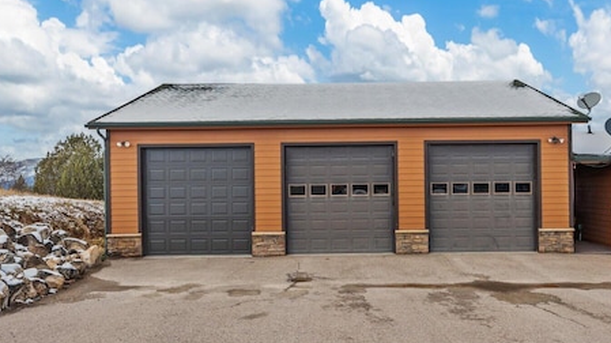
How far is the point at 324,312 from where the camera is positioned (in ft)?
21.6

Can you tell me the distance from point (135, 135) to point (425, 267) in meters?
7.49

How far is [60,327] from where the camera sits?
6175 millimetres

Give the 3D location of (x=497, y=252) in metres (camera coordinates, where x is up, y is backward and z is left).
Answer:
(-1.97, -11.21, -4.68)

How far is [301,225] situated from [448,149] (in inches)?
161

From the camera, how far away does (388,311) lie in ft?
21.6

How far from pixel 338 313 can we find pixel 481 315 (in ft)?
6.37

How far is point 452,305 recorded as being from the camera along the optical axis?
6794 millimetres

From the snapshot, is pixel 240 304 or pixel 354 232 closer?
pixel 240 304

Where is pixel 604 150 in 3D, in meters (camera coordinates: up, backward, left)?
(0.55, -11.81, -7.79)

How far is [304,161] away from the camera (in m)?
11.8

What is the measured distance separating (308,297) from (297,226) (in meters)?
4.24

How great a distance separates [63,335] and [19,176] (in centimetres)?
2036

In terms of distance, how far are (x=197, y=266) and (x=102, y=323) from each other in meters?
4.26

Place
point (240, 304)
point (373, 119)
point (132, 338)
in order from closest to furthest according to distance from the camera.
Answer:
1. point (132, 338)
2. point (240, 304)
3. point (373, 119)

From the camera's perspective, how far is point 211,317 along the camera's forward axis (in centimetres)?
644

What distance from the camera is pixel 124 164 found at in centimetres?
1186

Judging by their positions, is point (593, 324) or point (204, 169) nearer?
point (593, 324)

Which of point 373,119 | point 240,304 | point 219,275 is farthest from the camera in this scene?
point 373,119

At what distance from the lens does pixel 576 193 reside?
13.5 metres

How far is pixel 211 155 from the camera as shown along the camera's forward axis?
11.9 meters

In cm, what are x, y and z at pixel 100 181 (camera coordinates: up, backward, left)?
(-47, -2177, 904)

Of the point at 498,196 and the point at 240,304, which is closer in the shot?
the point at 240,304
